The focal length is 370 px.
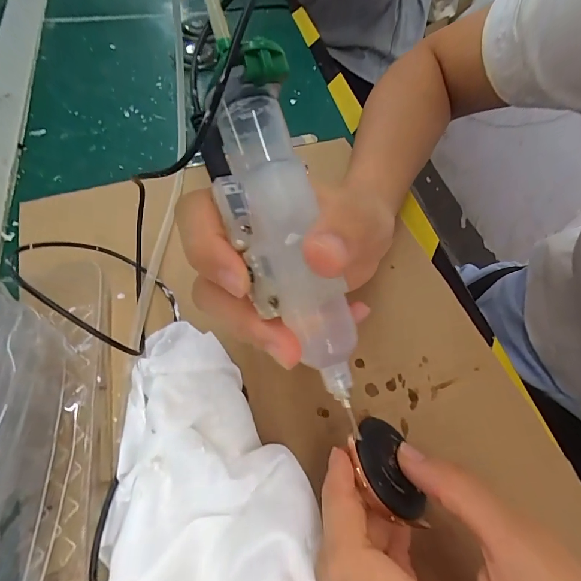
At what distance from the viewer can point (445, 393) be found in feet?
0.705

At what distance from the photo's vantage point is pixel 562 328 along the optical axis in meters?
0.325

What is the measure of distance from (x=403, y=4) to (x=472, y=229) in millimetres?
708

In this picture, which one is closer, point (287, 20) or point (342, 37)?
point (287, 20)

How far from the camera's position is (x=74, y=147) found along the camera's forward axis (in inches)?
12.02

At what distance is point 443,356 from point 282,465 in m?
0.119

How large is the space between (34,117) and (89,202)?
0.116 metres

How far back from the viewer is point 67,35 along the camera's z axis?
39.6cm

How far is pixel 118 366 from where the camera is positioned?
207mm

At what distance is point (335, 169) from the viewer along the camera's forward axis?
341mm

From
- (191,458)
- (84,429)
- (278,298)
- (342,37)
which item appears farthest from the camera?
(342,37)

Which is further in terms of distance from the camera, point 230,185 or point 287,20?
point 287,20

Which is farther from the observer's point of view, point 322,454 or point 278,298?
point 322,454

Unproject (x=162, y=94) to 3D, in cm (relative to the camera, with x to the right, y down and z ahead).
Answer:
(-12.2, -18.6, 35.0)

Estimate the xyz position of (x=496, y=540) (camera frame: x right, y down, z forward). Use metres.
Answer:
(0.070, 0.085, 0.129)

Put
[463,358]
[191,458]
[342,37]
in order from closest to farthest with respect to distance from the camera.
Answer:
[191,458] < [463,358] < [342,37]

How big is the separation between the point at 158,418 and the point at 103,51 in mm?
393

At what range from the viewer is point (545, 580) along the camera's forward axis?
4.75 inches

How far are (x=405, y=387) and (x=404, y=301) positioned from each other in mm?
59

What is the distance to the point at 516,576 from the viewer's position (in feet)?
0.400

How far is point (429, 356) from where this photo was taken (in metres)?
0.226

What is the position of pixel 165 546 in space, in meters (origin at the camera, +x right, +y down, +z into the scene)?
(-0.051, 0.104, 0.154)

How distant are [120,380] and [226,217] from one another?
121mm
